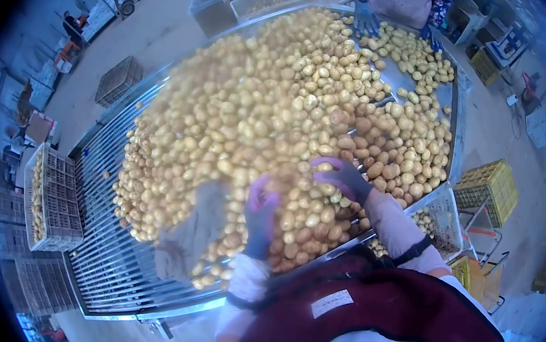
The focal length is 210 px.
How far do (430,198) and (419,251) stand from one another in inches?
10.80

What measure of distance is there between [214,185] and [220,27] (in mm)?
1262

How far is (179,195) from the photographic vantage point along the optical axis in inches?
24.56

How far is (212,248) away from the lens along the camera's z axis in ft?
1.914

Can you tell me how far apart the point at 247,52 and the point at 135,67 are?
1.383 meters

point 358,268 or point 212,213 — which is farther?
point 212,213

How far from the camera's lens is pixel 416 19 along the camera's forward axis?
58.2cm

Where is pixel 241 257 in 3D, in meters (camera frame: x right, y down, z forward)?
(-0.065, 0.173, 0.387)

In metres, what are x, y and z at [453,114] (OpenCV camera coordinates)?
(0.688, -0.213, 0.538)

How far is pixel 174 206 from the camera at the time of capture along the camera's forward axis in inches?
24.69

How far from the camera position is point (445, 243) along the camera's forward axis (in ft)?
2.329

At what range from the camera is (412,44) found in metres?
0.638

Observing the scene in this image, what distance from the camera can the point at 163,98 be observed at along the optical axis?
64.3cm

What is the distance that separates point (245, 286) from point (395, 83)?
2.632 ft

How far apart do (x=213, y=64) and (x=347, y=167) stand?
1.836ft

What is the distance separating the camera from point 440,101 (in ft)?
1.917

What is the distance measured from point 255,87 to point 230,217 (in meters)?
0.412

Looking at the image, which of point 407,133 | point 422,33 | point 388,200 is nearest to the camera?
point 388,200

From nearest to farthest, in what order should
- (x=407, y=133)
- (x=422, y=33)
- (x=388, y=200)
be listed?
(x=388, y=200) → (x=407, y=133) → (x=422, y=33)

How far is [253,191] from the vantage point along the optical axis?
0.434 meters

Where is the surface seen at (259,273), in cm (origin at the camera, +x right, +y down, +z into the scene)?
(-3.0, 20.5, 37.4)

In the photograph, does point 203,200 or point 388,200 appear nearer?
point 388,200
